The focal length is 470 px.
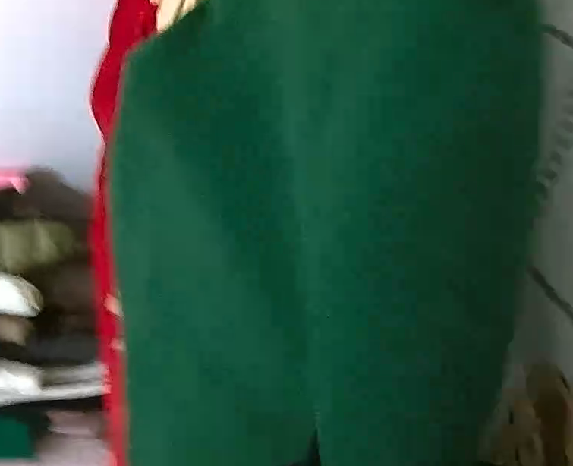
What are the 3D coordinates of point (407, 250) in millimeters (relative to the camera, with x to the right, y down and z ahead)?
(22, 3, 83)

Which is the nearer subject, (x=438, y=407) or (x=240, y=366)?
(x=438, y=407)

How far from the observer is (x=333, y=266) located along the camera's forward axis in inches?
3.56

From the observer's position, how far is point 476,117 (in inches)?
3.23

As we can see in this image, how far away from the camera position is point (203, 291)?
0.544ft

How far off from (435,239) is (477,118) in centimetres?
2.5

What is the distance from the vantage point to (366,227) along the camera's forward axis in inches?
3.43

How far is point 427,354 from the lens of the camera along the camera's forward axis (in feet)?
0.262

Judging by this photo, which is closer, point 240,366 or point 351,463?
point 351,463

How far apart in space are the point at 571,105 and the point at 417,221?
50 millimetres

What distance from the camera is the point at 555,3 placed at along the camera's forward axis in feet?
0.304

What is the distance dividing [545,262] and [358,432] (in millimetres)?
59

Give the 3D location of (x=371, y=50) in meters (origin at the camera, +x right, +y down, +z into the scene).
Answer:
(0.016, -0.039, 0.094)

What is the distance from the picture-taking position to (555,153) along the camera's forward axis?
0.312 ft

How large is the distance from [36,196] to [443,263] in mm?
1630

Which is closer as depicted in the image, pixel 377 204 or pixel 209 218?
pixel 377 204

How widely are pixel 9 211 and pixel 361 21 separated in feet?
5.245

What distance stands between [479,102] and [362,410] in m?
0.063

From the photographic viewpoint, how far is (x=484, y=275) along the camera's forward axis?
3.15 inches

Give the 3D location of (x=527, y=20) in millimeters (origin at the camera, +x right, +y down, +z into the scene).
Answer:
(47, -48, 83)

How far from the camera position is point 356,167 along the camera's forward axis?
0.297 ft
